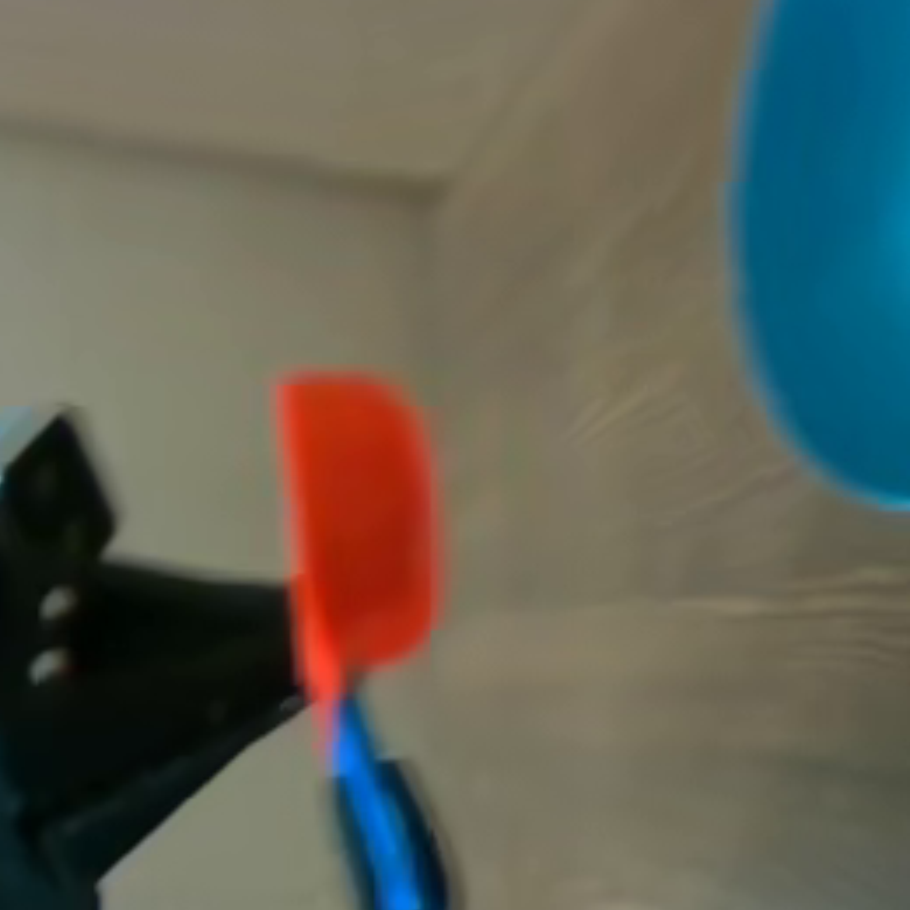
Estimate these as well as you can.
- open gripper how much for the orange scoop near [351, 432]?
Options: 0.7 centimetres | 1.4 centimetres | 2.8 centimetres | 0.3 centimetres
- 2.8 centimetres
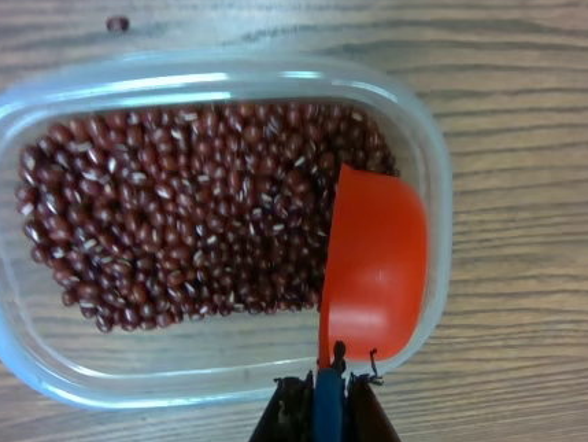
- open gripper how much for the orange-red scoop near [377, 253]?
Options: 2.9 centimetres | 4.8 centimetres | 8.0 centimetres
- 2.9 centimetres
